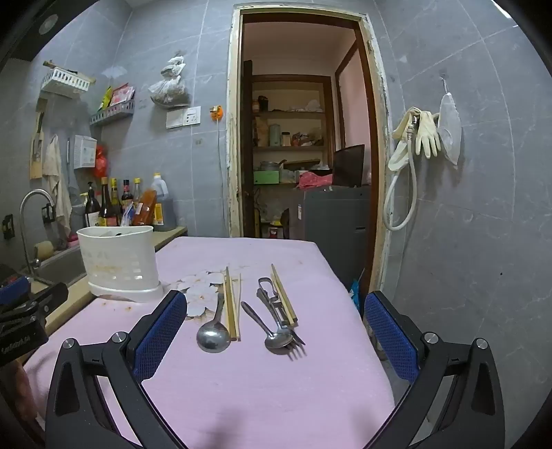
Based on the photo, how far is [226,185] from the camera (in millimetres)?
890

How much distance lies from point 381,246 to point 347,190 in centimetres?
45.4

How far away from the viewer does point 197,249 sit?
585 mm

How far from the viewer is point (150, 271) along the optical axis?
328mm

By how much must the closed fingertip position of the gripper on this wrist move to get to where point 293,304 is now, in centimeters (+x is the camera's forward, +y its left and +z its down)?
(19.8, -3.0, 8.2)

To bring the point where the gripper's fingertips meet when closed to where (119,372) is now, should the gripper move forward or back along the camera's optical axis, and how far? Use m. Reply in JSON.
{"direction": "back", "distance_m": 0.087}

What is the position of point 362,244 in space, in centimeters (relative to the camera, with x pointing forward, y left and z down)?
(136.1, -60.7, 9.3)

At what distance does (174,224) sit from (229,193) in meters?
0.28

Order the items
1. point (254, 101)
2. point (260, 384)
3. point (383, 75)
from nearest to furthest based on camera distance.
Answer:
point (260, 384)
point (383, 75)
point (254, 101)

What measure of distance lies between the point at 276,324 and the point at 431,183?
0.83 m

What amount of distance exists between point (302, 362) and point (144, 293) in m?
0.29

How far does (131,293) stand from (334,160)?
5.698 feet

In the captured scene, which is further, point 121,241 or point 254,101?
point 254,101

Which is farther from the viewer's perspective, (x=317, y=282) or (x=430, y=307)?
(x=430, y=307)

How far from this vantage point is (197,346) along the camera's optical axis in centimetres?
23.0

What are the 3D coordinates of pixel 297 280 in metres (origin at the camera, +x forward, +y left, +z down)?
(0.411, -0.048, 0.098)

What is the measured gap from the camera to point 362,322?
0.885 feet

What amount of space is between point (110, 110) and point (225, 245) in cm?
89.5

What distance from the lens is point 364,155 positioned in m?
1.28

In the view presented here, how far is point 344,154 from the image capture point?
150.4cm

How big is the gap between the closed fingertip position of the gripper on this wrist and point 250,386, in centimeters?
13.4

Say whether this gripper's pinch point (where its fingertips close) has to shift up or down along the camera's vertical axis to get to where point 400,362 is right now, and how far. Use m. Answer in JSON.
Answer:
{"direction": "down", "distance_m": 0.017}

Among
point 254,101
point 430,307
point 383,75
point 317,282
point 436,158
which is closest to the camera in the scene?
point 317,282

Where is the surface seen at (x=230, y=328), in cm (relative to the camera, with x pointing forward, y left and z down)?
(26.9, 6.0, 13.5)

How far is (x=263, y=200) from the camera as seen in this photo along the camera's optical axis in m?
2.21

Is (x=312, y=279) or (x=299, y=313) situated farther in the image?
(x=312, y=279)

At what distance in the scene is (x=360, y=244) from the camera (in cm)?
135.8
